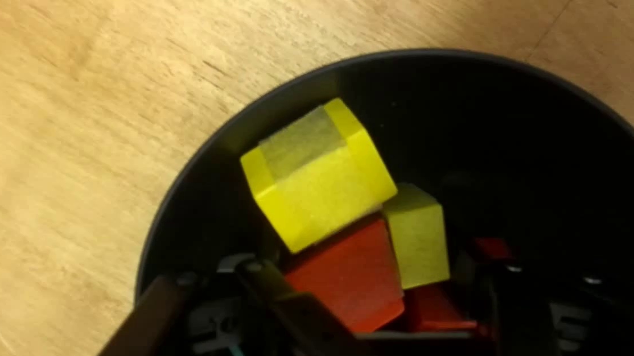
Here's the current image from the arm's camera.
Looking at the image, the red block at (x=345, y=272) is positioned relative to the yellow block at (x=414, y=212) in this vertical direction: down.
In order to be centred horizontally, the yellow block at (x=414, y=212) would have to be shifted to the left.
